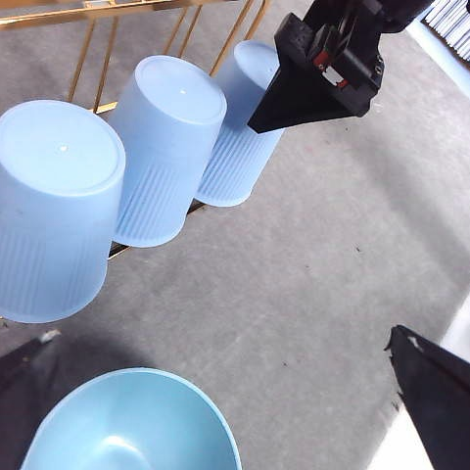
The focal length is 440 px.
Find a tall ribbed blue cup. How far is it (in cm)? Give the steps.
Position in the image: (241, 154)
Edge pixels: (232, 204), (259, 42)
Span in the image = √((259 - 232)² + (204 - 42)²) = 164 px
Real span ≈ 12.7 cm
Depth = focal length × real span / span in the image = 440 × 12.7 / 164 = 34.1 cm
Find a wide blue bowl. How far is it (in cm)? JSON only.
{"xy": [130, 418], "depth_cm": 27.9}
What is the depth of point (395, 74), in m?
0.73
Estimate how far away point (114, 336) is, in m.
0.32
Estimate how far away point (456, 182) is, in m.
0.65
